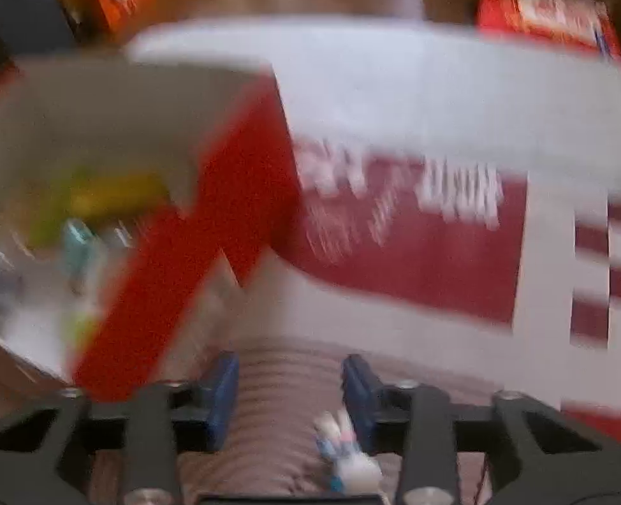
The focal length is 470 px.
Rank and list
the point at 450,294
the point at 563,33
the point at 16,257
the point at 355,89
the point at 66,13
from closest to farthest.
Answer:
the point at 450,294, the point at 16,257, the point at 355,89, the point at 563,33, the point at 66,13

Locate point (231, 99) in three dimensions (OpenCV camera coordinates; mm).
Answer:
(-50, -99, 294)

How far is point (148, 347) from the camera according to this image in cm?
21.9

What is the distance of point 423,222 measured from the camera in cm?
31.7

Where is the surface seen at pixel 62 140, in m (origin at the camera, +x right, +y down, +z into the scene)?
(-0.244, -0.111, 0.417)

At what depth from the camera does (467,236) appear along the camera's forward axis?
1.001ft

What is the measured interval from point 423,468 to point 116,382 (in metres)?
0.173

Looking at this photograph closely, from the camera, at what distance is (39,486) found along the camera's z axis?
0.053 m

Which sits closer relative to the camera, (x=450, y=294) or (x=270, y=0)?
(x=450, y=294)

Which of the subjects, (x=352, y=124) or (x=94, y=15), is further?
(x=94, y=15)

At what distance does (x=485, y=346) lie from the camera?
0.260m

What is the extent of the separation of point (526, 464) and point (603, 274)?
0.868 feet

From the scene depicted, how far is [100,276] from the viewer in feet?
0.895

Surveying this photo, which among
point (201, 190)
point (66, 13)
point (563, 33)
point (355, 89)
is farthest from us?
point (66, 13)

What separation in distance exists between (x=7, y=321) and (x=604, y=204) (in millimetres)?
461

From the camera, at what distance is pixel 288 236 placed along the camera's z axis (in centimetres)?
32.4

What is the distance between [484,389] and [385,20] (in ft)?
6.387

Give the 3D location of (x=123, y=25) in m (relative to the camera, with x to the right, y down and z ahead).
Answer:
(-0.989, -1.221, 2.199)

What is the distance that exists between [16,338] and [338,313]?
0.237 meters

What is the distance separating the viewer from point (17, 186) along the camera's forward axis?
1.294 ft

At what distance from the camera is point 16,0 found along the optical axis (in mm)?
1620

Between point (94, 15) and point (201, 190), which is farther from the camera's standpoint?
point (94, 15)

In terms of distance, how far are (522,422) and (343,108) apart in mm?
355
